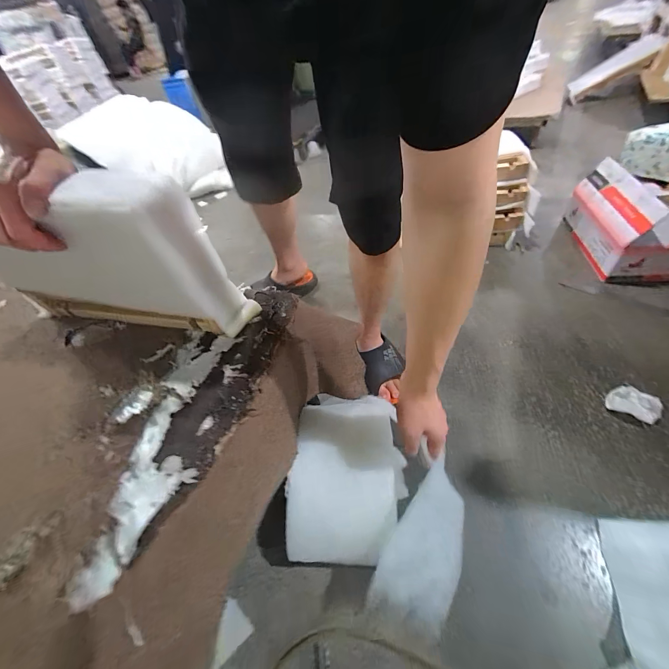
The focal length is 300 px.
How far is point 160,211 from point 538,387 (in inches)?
31.29

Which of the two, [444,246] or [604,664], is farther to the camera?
[604,664]

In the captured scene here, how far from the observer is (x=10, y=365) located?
47.5 centimetres

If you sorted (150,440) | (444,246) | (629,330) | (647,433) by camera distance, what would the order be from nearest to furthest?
(444,246) < (150,440) < (647,433) < (629,330)

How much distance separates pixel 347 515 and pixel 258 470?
0.184m

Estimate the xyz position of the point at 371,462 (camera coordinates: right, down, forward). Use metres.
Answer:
(0.062, 0.216, 0.504)

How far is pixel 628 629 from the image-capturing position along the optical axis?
42.4 cm

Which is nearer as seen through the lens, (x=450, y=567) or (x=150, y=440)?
(x=150, y=440)

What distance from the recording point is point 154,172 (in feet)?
5.126

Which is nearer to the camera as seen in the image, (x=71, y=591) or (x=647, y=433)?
(x=71, y=591)

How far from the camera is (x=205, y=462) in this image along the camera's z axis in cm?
31.8

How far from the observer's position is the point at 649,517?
521 mm

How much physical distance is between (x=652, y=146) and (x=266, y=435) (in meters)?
1.732

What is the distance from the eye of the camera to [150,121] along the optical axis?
5.136 ft

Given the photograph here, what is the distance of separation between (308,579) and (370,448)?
10.56 inches

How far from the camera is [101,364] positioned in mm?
439

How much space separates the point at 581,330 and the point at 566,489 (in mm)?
422

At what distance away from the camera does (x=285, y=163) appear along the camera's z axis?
619 millimetres

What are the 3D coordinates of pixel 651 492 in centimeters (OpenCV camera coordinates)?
(58.0, 28.9, 54.7)

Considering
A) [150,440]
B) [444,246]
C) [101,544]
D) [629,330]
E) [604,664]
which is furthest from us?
[629,330]

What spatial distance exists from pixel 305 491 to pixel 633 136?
1768 millimetres

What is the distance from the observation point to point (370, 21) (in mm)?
407

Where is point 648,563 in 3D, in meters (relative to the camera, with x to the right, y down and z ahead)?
(0.488, 0.356, 0.464)
